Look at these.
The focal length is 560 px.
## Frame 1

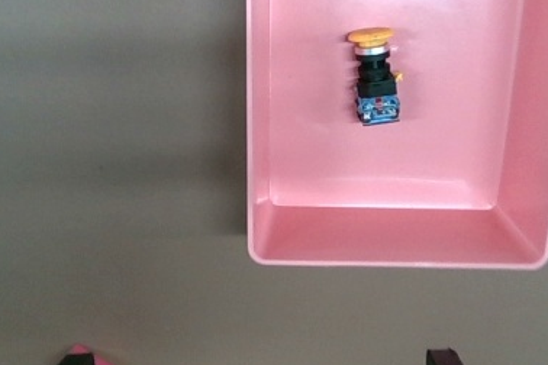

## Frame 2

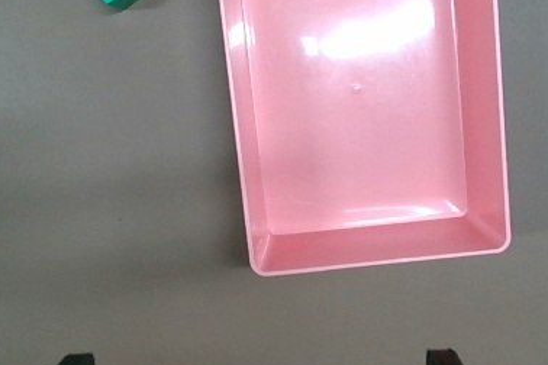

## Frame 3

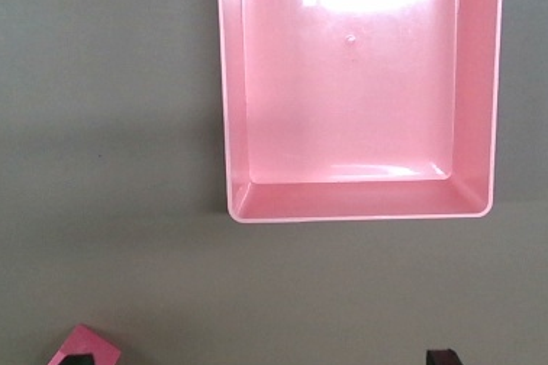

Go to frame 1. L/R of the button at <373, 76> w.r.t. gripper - Right.
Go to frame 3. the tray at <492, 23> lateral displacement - Right by 180 mm.
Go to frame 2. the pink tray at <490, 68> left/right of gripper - Right.
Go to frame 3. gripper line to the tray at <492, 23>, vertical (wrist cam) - Up by 136 mm.
